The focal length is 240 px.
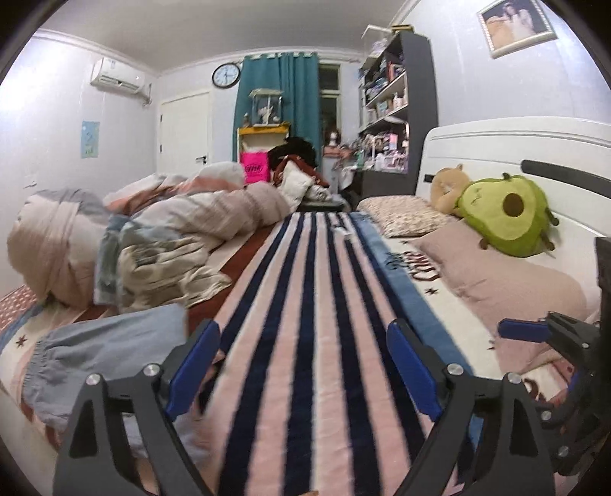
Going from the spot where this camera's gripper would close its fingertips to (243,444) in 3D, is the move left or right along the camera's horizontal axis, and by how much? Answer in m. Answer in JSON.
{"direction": "left", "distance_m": 0.069}

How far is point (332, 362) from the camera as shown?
339 mm

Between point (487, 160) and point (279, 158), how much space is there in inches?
71.89

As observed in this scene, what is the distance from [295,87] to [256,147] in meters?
0.972

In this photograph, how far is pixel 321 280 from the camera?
615mm

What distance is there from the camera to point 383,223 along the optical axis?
1.018 meters

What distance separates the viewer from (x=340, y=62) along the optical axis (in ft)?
7.820

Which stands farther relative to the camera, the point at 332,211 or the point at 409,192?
the point at 332,211

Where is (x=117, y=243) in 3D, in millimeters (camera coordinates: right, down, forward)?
(-374, -25, 363)

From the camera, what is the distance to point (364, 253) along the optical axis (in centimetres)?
79.9

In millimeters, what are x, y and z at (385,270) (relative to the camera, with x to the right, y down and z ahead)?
(244, 41, 666)

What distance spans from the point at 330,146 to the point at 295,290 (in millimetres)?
2815

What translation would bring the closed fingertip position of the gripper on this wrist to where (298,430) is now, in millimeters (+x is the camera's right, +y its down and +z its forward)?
(-6, 174, 92)

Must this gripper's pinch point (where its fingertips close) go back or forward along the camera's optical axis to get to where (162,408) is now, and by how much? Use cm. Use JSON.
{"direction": "back", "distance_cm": 7.6}

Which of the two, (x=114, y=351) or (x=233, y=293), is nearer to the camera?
(x=114, y=351)

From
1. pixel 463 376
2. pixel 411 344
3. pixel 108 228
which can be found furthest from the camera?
pixel 108 228

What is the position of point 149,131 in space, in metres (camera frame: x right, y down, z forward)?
(-2.258, -1.840, 2.535)

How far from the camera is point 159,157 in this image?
2832mm

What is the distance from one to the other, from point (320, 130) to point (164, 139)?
2317mm

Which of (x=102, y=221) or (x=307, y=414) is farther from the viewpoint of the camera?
(x=102, y=221)

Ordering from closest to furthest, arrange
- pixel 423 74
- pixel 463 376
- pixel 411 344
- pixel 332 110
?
1. pixel 463 376
2. pixel 411 344
3. pixel 423 74
4. pixel 332 110

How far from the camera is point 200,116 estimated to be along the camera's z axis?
2.650 m

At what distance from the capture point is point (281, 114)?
2585 mm

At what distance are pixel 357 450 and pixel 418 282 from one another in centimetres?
49.2

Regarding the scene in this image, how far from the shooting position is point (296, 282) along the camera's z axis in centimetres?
60.3

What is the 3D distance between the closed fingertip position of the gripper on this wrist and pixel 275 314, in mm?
351

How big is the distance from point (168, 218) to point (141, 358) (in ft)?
1.819
